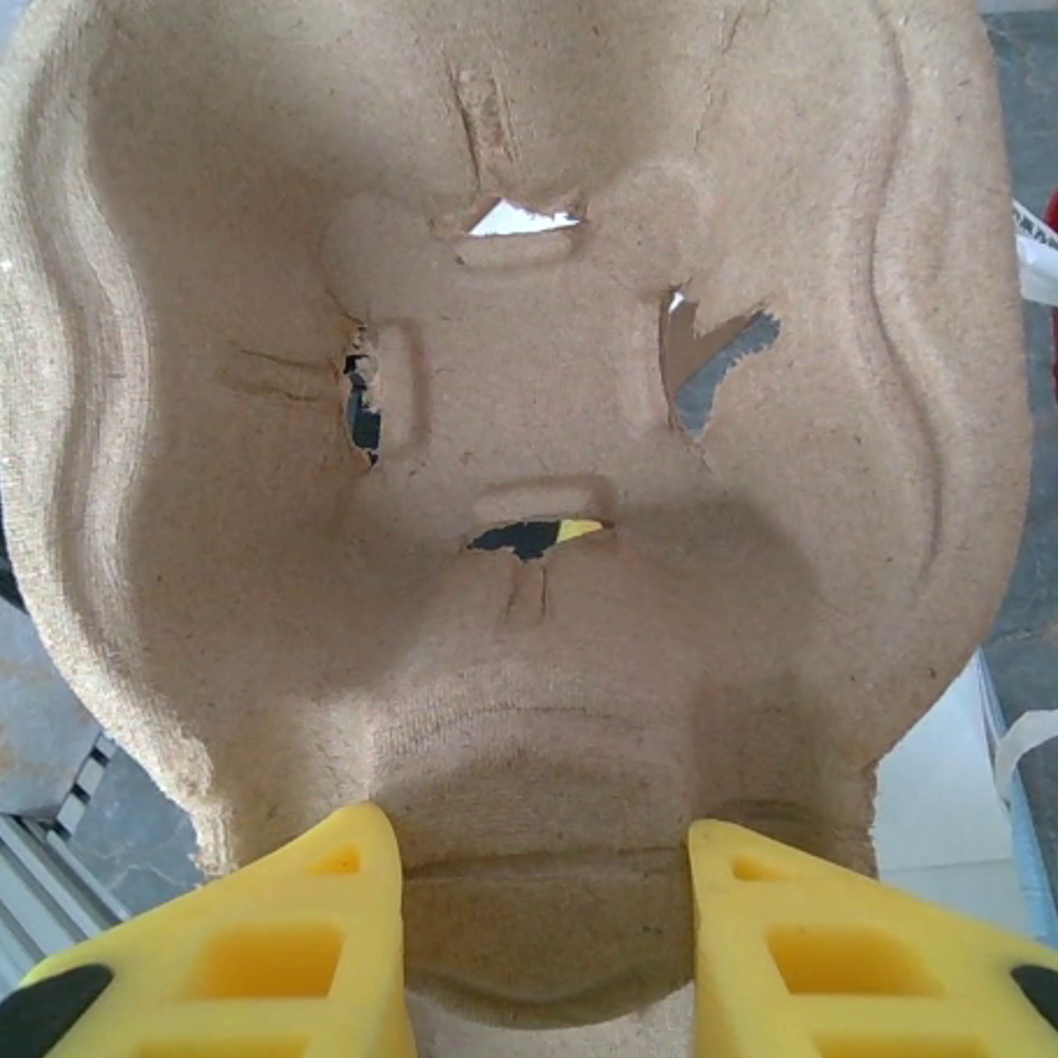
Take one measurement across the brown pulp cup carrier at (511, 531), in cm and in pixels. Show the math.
True span ≈ 9.9 cm
Opposite edges: (8, 531), (1019, 531)
Span in pixels = 1019 − 8 = 1011 px
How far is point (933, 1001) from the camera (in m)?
0.060
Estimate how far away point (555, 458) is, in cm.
12.3
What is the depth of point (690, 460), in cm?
12.1
